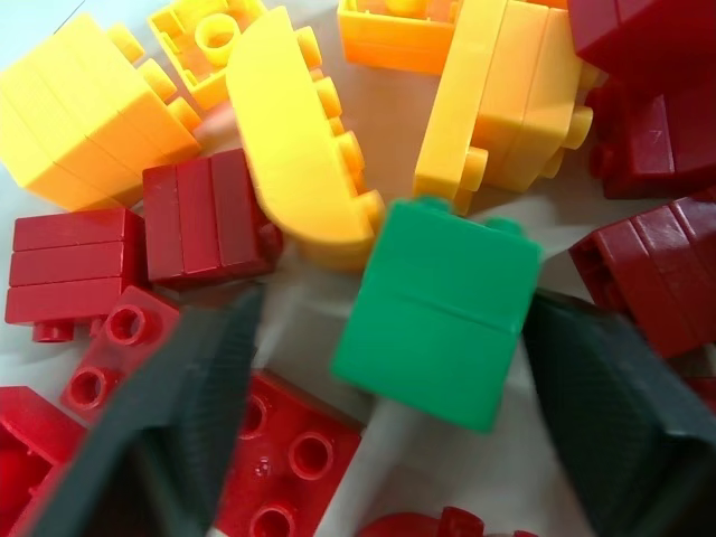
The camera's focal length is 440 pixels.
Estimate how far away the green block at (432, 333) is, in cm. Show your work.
True size ≈ 3.7 cm
Edges: (408, 404), (473, 221)
Size in the image = √((473 − 408)² + (404 − 221)²) = 194 px
Depth = focal length × true size / size in the image = 440 × 3.7 / 194 = 8.4 cm
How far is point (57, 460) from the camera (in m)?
0.094
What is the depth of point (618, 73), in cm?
9.4
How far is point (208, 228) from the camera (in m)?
0.108
